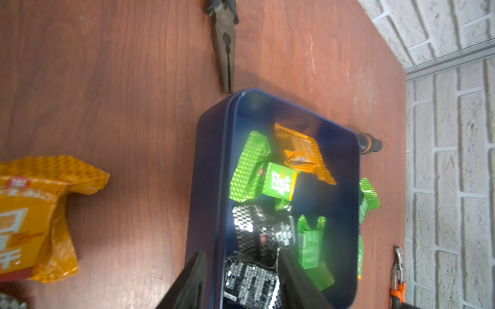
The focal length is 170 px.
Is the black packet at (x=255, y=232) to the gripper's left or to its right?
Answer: right
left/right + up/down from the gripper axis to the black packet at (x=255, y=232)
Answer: right: 0.010 m and down: 0.049 m
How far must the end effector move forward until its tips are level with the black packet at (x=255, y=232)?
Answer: about 0.057 m
